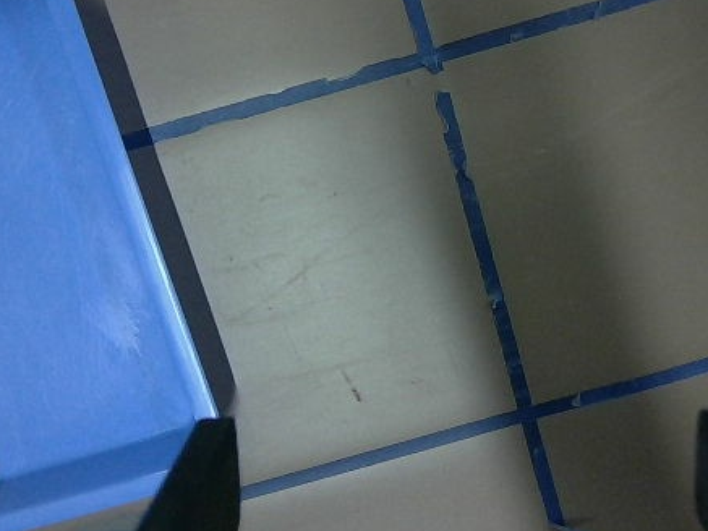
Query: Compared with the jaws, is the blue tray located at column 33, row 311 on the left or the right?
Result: left
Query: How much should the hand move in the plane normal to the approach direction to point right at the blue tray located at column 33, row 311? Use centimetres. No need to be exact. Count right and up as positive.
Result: [-24, -7]
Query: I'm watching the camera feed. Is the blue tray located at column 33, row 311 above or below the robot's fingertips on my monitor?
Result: above
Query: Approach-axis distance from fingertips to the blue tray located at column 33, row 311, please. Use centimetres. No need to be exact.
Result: 30
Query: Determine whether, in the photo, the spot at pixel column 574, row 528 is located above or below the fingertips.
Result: below
